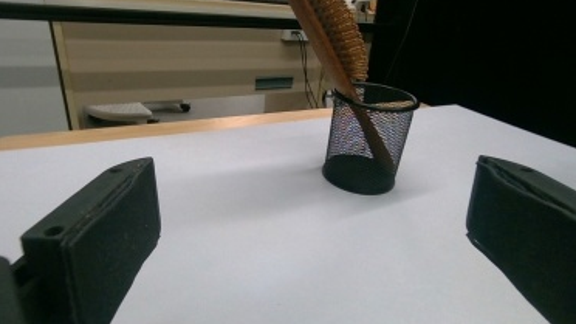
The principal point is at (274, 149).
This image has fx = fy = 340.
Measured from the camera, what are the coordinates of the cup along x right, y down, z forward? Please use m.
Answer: (0.090, -0.025, 0.317)
